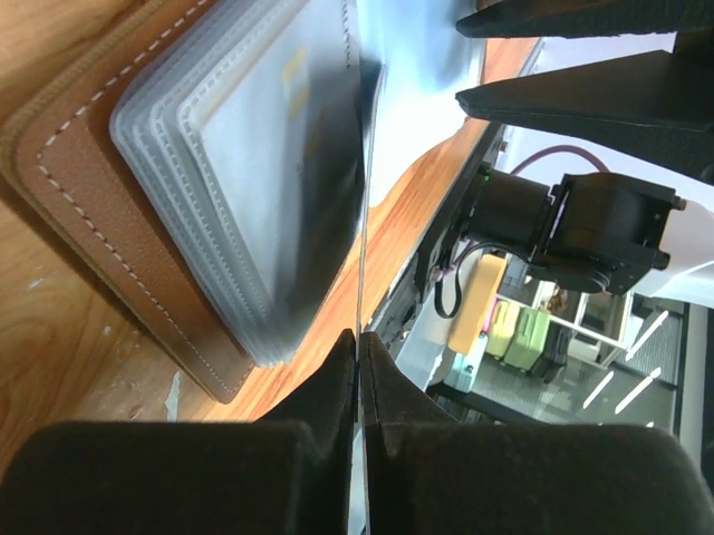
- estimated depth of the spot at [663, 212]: 13 inches.
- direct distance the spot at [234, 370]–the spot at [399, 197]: 5 inches.
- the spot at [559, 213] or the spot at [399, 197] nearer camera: The spot at [399, 197].
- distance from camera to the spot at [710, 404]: 149 inches.
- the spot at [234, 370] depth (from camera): 5 inches.
